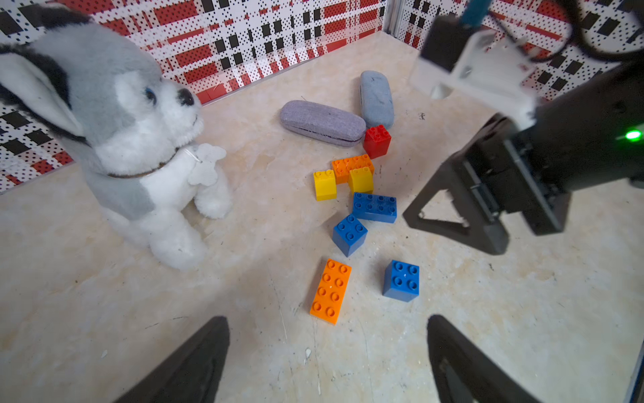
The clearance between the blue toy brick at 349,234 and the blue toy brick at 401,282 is 4.1 centimetres.
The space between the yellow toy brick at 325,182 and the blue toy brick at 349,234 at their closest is 5.3 centimetres.
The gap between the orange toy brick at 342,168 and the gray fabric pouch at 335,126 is 2.8 centimetres.
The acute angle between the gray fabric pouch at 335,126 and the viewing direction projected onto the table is 73 deg.
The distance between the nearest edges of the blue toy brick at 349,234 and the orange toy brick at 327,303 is 1.8 centimetres.
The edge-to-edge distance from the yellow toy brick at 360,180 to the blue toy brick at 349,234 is 5.4 centimetres.
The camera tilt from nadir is 32 deg.
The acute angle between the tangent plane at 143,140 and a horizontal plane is 82 deg.
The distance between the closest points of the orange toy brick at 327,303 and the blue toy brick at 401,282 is 4.2 centimetres.
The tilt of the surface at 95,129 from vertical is 14 deg.
